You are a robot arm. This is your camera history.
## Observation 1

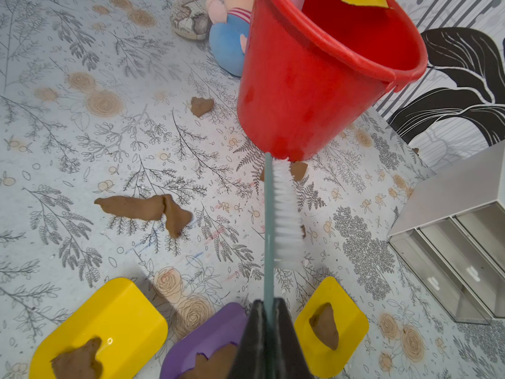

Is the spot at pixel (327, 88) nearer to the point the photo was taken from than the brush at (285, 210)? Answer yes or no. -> No.
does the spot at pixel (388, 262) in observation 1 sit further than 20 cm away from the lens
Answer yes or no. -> Yes.
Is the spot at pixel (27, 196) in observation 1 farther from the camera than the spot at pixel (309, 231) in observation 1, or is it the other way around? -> The spot at pixel (309, 231) in observation 1 is farther.
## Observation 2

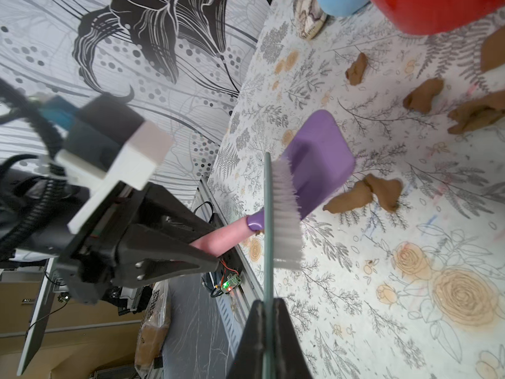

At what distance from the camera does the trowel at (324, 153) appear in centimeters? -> Its depth is about 13.5 cm.
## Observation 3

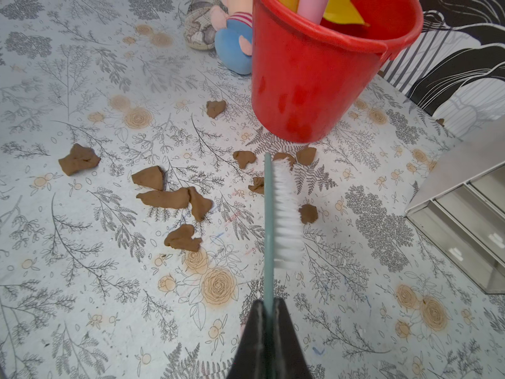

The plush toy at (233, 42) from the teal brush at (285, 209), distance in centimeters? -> ~33.2 cm
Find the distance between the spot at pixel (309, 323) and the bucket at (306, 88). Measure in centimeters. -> approx 26.1 cm
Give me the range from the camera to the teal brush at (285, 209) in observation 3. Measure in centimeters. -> Looks like 11.7 cm.
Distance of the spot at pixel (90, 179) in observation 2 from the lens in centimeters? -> The spot at pixel (90, 179) in observation 2 sits about 15.6 cm away.
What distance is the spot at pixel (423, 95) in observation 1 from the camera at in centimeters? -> The spot at pixel (423, 95) in observation 1 sits about 43.5 cm away.
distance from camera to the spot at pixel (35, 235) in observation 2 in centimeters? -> 17.0 cm.
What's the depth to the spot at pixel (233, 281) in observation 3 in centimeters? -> The camera is 26.1 cm from the spot at pixel (233, 281) in observation 3.
